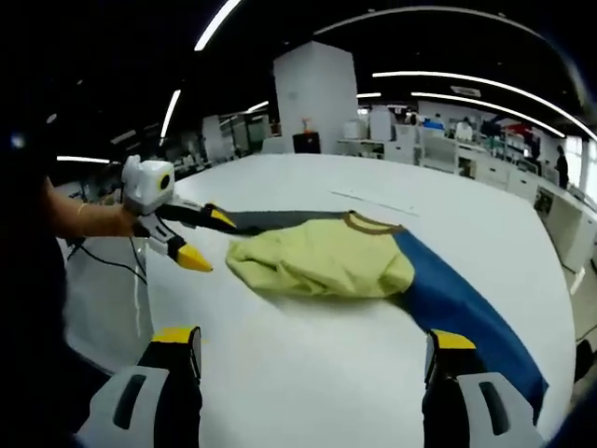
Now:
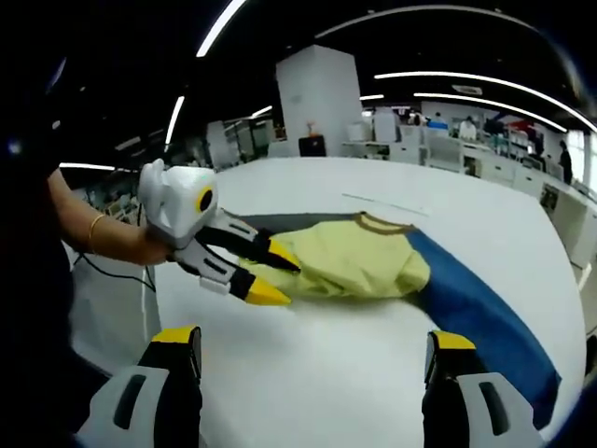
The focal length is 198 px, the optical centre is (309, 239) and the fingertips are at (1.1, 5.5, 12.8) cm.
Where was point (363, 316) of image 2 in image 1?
[347, 316]
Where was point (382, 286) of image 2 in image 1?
[365, 286]
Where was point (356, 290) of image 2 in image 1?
[339, 289]
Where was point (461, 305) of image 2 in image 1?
[445, 307]
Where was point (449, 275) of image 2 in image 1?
[433, 277]
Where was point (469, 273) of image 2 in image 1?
[455, 275]
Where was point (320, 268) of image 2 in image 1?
[304, 266]
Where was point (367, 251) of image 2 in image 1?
[353, 251]
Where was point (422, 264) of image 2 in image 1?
[406, 265]
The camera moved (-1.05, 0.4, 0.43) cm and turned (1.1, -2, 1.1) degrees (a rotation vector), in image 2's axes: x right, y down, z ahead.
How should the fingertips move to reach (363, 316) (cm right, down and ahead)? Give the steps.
Same point in image 1: (347, 316)
Lens distortion: small
Corrected for the turn = (347, 316) rotated by (-1.1, 2, -1.1) degrees = (356, 320)
Parallax in x = 356 - 363 = -7 px, too small to triangulate
Estimated depth ≈ 22.9 cm
Right of the camera ≈ 6.7 cm
Down from the camera ≈ 9.7 cm
From the fingertips = (right, down, depth) - fingertips = (6.7, 9.7, 22.9) - (1.1, 5.5, 12.8) = (5.6, 4.2, 10.1) cm
Between the fingers? no
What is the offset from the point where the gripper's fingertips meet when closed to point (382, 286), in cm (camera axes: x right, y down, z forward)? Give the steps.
Same point in image 1: (365, 286)
Lens distortion: small
Corrected for the turn = (365, 286) rotated by (-1.1, 2, -1.1) degrees = (374, 289)
Parallax in x = 374 - 382 = -8 px, too small to triangulate
Estimated depth ≈ 22.7 cm
Right of the camera ≈ 8.9 cm
Down from the camera ≈ 5.8 cm
From the fingertips = (right, down, depth) - fingertips = (8.9, 5.8, 22.7) - (1.1, 5.5, 12.8) = (7.8, 0.3, 9.9) cm
Between the fingers? no
